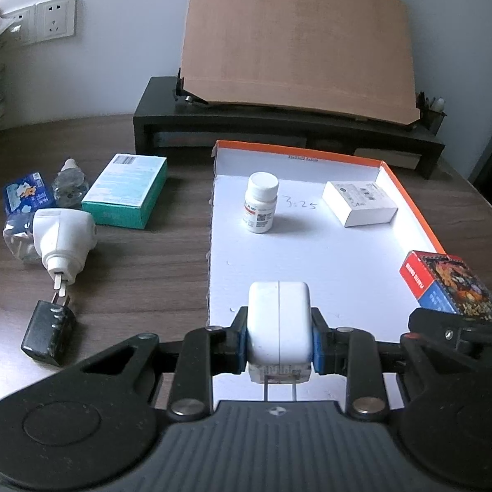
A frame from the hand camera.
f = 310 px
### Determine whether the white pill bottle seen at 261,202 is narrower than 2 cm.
no

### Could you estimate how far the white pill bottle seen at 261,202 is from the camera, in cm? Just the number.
30.0

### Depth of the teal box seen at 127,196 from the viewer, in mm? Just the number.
287

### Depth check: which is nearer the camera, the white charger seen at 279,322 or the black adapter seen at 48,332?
white charger

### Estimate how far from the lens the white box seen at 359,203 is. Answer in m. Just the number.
0.359

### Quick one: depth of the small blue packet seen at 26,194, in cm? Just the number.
25.4

